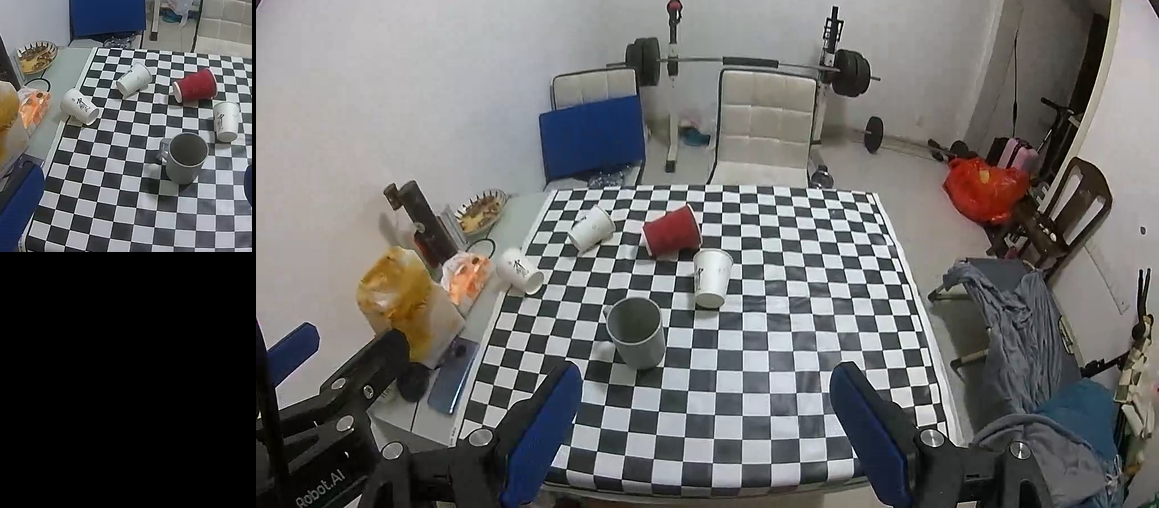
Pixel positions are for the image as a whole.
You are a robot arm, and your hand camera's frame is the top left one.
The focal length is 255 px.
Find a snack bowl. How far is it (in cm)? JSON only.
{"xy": [37, 55], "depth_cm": 85.9}
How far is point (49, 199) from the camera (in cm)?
51.6
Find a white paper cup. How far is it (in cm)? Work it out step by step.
Position in the image: (225, 120)
Edges: (226, 101), (228, 143)
Apparent size = sqrt((228 - 226)^2 + (143 - 101)^2) = 42 px
True size: about 10.8 cm
Distance = focal length * true size / apparent size = 255 * 10.8 / 42 = 65.6 cm
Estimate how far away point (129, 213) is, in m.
0.503
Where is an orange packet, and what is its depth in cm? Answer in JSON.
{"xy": [32, 105], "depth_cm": 64.6}
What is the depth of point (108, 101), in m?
0.733
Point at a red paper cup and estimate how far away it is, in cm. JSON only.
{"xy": [196, 85], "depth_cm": 69.5}
